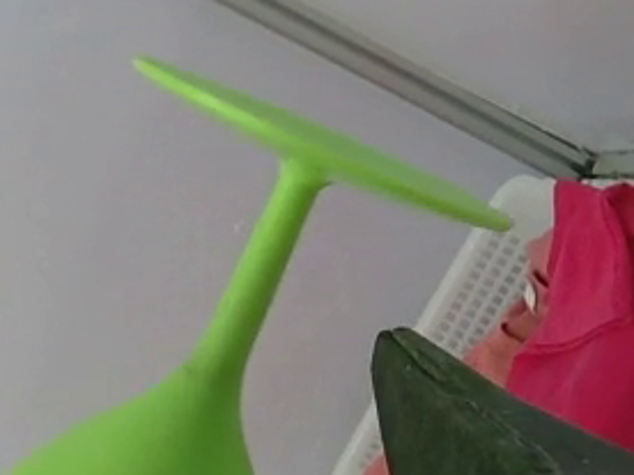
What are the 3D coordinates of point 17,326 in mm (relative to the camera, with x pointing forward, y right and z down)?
(776, -267, 80)

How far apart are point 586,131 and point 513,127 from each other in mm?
72

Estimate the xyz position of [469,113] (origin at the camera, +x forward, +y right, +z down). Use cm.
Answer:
(88.6, 14.3, -11.9)

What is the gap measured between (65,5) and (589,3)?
43.0 centimetres

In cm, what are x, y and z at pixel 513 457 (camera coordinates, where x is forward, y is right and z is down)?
(9.3, 1.9, 2.2)

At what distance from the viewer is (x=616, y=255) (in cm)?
56.7

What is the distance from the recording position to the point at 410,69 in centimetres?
85.7

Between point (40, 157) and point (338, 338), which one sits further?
point (338, 338)

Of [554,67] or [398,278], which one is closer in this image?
[554,67]

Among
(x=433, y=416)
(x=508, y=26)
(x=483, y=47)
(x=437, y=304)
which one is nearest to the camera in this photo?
(x=433, y=416)

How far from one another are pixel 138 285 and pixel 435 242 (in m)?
0.295

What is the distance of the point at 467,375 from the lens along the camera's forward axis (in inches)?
4.76

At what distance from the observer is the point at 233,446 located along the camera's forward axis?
0.586 ft

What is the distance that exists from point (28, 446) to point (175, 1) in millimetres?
425

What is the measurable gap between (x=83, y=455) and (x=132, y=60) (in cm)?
66.5

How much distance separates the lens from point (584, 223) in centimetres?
59.7

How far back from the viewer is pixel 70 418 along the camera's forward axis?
0.798m

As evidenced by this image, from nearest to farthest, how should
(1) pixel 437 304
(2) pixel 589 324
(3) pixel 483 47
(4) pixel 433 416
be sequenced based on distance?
(4) pixel 433 416 → (2) pixel 589 324 → (3) pixel 483 47 → (1) pixel 437 304

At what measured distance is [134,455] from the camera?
0.168 metres

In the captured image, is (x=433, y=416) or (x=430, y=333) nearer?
(x=433, y=416)

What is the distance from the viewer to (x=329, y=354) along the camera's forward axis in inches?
34.58

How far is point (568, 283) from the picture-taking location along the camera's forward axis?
2.048 ft

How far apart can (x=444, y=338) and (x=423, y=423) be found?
69.9 cm
